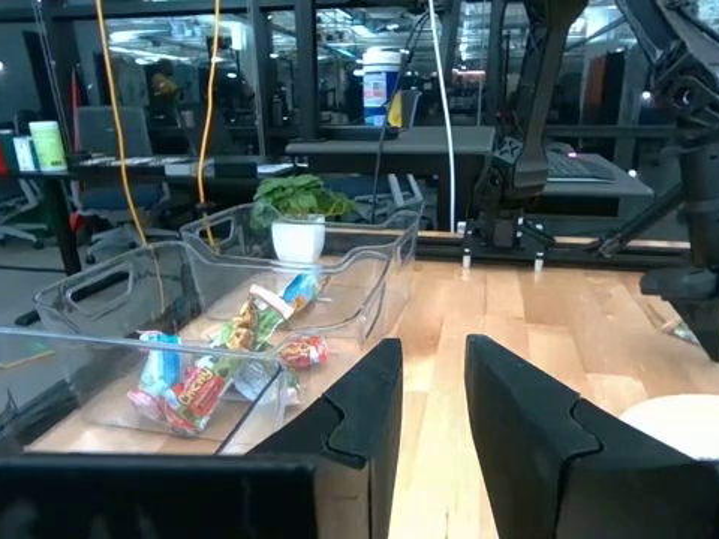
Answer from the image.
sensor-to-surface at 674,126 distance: 442 mm
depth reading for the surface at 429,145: 1071 mm
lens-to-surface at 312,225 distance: 732 mm
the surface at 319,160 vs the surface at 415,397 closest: the surface at 415,397
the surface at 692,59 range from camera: 425 mm
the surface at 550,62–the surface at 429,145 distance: 479 mm
